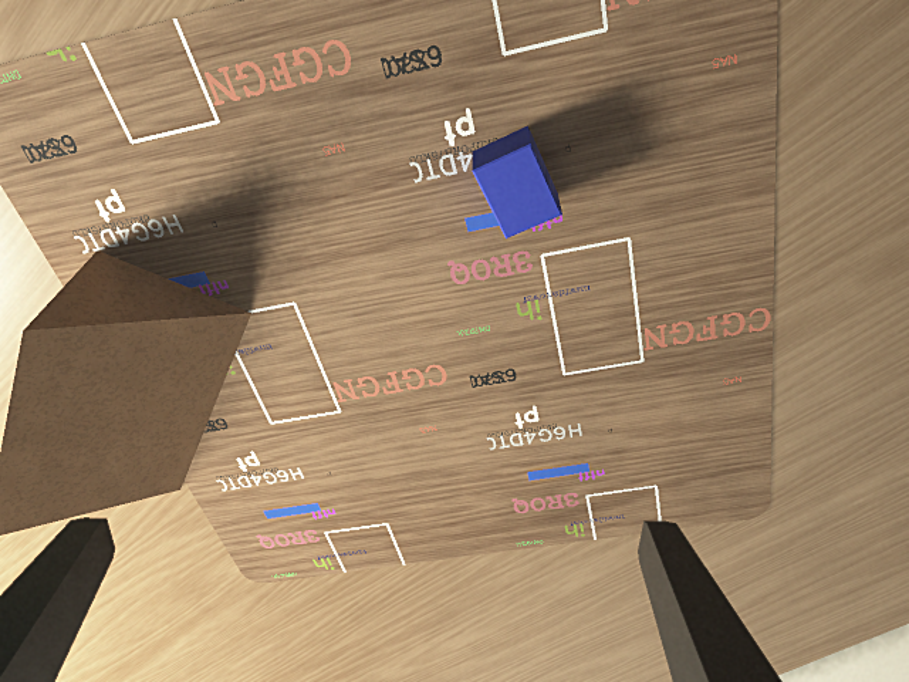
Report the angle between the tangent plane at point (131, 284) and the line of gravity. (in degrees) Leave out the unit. 0
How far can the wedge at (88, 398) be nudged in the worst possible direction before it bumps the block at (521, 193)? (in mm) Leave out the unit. 128
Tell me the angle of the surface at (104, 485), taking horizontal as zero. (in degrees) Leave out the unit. 42
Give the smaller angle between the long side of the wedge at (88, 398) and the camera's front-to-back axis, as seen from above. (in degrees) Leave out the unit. 24
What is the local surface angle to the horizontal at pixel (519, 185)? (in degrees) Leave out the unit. 0
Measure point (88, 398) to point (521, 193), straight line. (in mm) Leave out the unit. 207
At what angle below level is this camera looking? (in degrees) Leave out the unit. 55
